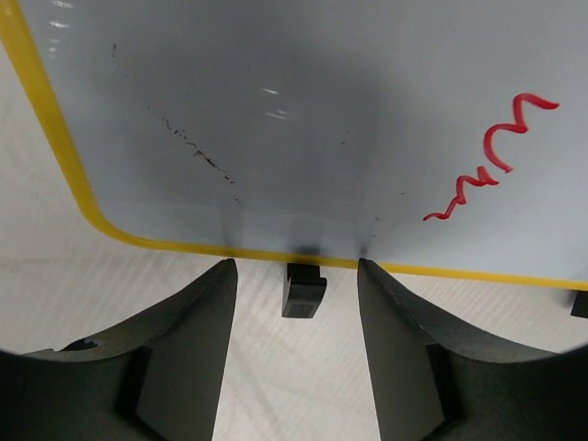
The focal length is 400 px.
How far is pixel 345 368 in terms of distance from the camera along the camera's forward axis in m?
0.199

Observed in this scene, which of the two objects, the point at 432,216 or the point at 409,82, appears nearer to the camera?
the point at 409,82

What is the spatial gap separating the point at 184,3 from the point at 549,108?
0.276ft

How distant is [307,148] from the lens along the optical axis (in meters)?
0.106

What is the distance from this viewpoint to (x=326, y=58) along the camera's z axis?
0.279 ft

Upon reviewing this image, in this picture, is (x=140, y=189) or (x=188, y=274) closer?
(x=140, y=189)

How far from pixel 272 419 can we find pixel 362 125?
168mm

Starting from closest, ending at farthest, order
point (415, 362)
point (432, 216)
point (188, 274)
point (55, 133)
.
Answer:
point (415, 362), point (55, 133), point (432, 216), point (188, 274)

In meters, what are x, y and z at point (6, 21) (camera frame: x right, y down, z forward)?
(-0.056, -0.039, 0.079)

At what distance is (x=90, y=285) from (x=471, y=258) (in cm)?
16.1

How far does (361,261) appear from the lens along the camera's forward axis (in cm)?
14.8

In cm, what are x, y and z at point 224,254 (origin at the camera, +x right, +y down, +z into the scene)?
(-2.6, 1.3, 14.9)

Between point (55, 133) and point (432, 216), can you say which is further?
point (432, 216)

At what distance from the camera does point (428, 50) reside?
0.271 ft

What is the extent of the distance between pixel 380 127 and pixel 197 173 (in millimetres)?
51

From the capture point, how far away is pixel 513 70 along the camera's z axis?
8.5 cm

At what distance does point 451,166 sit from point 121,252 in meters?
0.137

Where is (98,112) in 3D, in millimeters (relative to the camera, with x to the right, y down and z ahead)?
(-47, -26, 96)

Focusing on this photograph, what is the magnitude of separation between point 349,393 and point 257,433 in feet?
0.175

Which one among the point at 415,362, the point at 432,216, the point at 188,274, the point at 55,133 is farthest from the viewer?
the point at 188,274

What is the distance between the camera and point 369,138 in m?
0.102

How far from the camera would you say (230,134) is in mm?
102

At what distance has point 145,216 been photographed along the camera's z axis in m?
0.130
